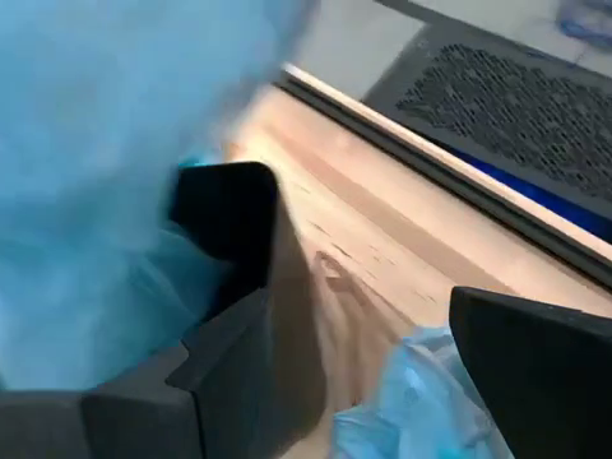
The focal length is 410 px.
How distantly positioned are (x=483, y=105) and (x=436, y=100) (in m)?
0.084

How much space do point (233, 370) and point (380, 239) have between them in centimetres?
40.3

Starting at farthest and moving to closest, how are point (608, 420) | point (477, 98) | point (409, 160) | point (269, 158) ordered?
point (477, 98), point (269, 158), point (409, 160), point (608, 420)

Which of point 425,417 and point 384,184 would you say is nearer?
point 425,417

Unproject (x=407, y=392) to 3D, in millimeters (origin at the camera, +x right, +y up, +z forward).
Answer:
(68, -108, 271)

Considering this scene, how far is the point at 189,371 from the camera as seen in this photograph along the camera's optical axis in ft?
0.202

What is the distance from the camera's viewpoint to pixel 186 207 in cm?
30.8

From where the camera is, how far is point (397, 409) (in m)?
0.271

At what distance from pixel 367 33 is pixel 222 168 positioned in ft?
5.371

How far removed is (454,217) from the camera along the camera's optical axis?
44.9 centimetres

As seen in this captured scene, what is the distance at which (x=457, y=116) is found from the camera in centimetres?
72.6

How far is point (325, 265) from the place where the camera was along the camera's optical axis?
35.4 centimetres

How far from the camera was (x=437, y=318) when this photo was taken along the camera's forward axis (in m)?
0.409

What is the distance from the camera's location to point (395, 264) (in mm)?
446

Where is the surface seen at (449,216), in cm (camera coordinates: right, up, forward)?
(15.9, 1.5, 45.1)

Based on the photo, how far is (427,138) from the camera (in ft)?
2.387

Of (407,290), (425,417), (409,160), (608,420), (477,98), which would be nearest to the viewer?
(608,420)

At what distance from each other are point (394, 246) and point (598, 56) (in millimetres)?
1379

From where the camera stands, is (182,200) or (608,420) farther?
(182,200)

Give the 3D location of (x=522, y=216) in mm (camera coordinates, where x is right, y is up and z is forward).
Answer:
(225, 14, 420)

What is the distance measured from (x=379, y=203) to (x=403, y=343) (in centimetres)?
22.4

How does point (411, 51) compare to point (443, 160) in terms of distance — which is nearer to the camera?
point (443, 160)

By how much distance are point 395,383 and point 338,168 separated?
0.302m
